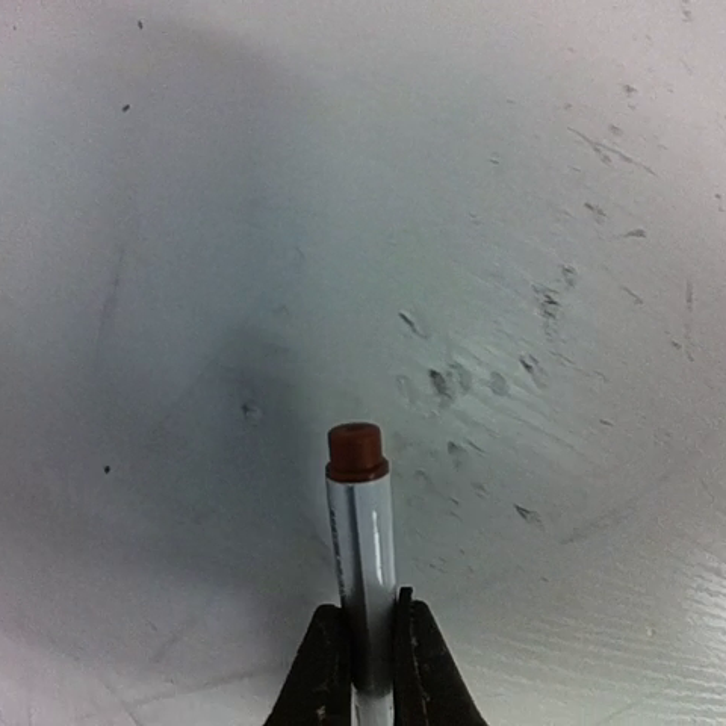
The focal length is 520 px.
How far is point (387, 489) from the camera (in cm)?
8.9
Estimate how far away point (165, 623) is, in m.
0.109
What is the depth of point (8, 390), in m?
0.101
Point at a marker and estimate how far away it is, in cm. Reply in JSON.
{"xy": [357, 469], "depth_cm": 8.5}
